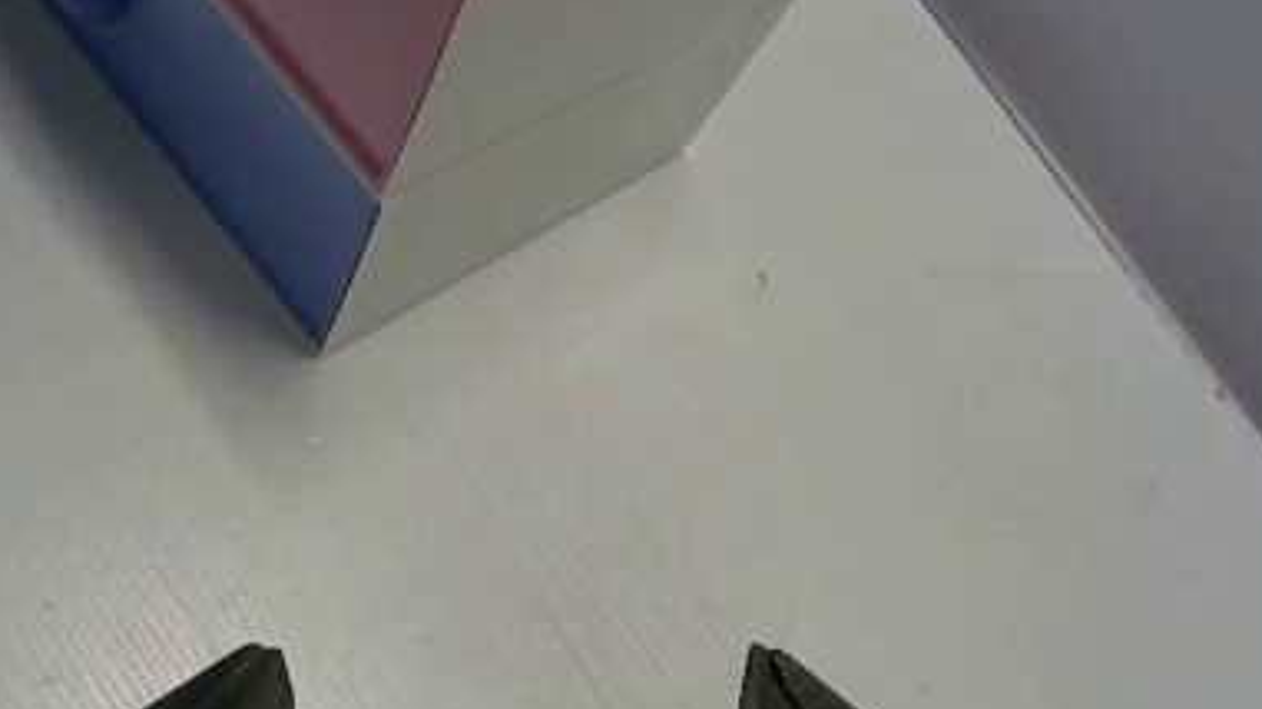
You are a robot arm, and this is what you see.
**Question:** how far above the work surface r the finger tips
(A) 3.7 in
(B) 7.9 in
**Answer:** (B)

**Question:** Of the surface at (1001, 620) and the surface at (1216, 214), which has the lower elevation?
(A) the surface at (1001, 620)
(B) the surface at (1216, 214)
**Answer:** (A)

